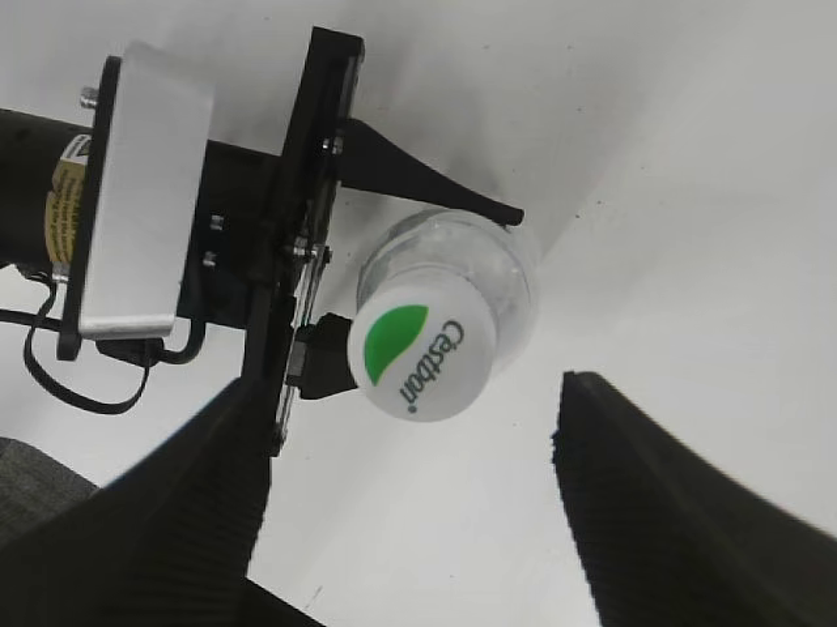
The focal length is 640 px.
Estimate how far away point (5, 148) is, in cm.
21.8
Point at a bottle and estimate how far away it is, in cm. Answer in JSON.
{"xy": [446, 286], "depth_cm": 14.1}
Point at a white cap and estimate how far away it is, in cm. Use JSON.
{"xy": [423, 338], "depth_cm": 13.7}
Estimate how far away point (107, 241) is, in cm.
15.7
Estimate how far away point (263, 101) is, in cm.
31.4
